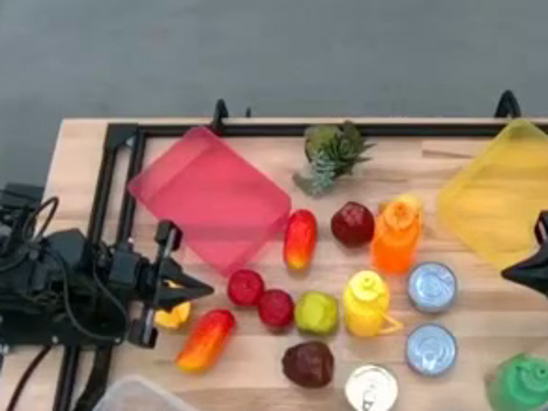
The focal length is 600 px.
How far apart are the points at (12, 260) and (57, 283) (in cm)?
9.4
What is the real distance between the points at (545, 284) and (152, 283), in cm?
56.6
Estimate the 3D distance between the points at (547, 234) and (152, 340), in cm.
60.4
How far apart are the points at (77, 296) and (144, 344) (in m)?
0.168
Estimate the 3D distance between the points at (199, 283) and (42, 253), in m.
0.206
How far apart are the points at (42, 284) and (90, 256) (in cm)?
9.9
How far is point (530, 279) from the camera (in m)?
0.866
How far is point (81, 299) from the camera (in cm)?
90.2
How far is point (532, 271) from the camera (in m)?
0.858
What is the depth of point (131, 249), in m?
0.799
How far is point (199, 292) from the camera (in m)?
0.839
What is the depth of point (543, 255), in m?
0.864
